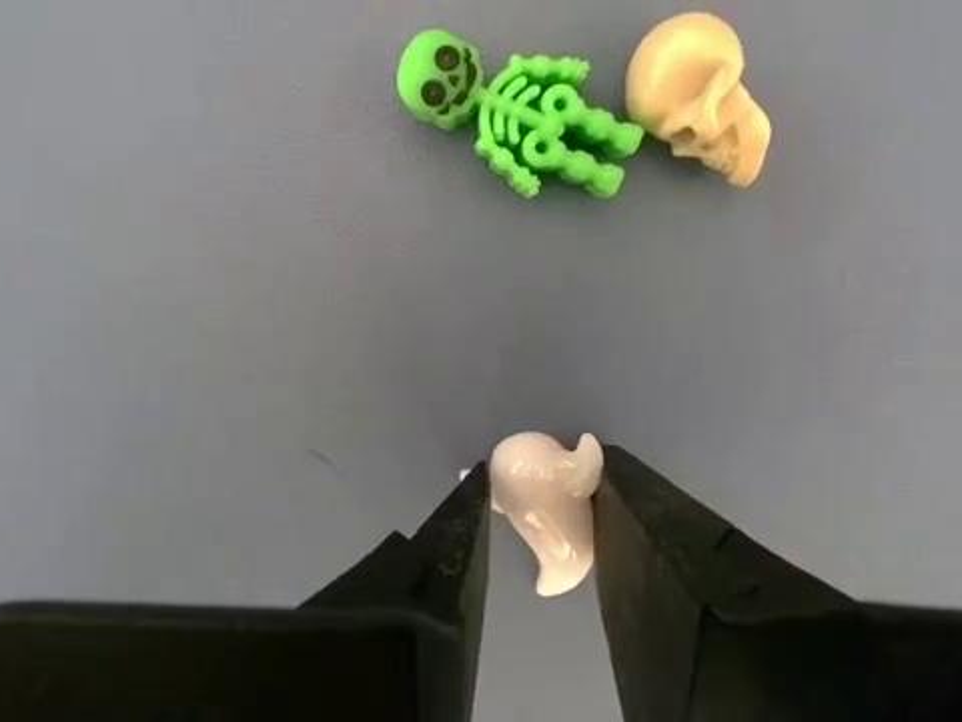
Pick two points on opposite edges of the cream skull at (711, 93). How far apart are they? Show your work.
Real size ≈ 2.1 cm
Endpoints: (634, 52), (770, 125)
Size in the image = √((770 - 634)² + (125 - 52)²) = 154 px
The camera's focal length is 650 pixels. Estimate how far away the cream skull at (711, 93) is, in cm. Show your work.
Depth = focal length · real size / size in the image = 650 · 2.1 / 154 = 8.9 cm
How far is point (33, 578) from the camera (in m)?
0.120
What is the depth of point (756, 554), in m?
0.067
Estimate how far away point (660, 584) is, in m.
0.066
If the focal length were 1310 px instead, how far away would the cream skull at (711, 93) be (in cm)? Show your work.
Depth = focal length · real size / size in the image = 1310 · 2.1 / 154 = 17.9 cm
